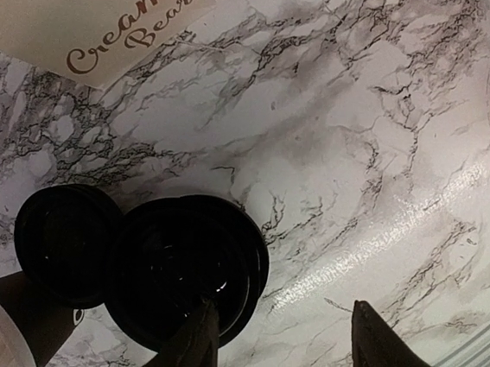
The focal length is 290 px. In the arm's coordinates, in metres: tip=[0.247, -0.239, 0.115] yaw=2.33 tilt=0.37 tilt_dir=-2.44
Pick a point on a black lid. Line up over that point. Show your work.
Black lid: at (66, 224)
Where the gripper would land: (281, 231)
Offset right in the picture ≈ -0.157 m
Offset up in the picture ≈ 0.009 m
Picture right, in the arm's axes = (cos(yaw), sin(yaw)) = (cos(2.33), sin(2.33)) = (-0.688, 0.725)
Picture up, in the arm's axes = (-sin(yaw), cos(yaw)) = (-0.725, -0.688)
Move = offset right × picture right + offset up × picture up = -0.157 × (-0.688, 0.725) + 0.009 × (-0.725, -0.688) = (0.101, -0.120) m
Goal = tip + move = (0.247, -0.239) + (0.101, -0.120) = (0.348, -0.359) m
Length of the move = √(0.101² + (-0.120)²) = 0.157 m
Lined up to begin with (within 0.02 m)? 0.157 ≥ 0.02, so no
